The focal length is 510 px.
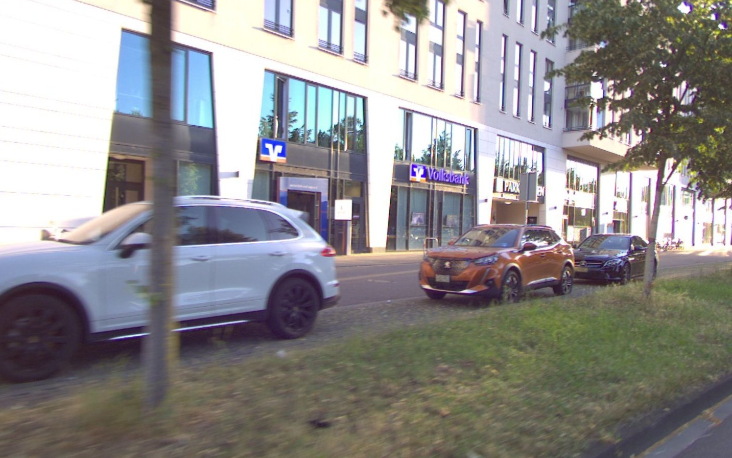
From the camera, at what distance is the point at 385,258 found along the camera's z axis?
19.4 m

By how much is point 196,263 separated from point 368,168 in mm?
18359

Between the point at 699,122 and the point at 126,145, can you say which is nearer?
the point at 699,122

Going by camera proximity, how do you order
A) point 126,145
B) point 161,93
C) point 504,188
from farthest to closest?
1. point 504,188
2. point 126,145
3. point 161,93

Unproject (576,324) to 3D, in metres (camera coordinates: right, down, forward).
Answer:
(2.80, 1.22, 6.92)

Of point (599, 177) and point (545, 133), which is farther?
point (599, 177)

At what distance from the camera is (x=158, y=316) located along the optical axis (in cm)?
502

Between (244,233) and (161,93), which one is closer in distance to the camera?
(161,93)

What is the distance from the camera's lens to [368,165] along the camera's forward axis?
23348mm

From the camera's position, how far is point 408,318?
7.80 m

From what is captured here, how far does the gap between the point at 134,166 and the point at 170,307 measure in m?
15.1

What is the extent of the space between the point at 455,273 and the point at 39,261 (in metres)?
6.70

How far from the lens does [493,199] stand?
35.0 meters

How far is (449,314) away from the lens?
763 cm

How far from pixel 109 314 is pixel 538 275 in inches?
311

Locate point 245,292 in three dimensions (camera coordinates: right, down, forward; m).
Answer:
(-1.40, 0.70, 5.78)

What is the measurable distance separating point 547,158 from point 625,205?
53.1 feet

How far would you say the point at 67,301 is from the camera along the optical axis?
4.43 metres

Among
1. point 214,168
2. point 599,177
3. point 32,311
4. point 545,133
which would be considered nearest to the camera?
point 32,311

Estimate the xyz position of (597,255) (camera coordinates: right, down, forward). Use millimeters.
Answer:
(6338, 723, 14375)

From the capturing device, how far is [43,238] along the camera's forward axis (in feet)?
16.4

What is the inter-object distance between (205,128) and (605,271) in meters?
13.3

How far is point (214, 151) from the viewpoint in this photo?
17.6m
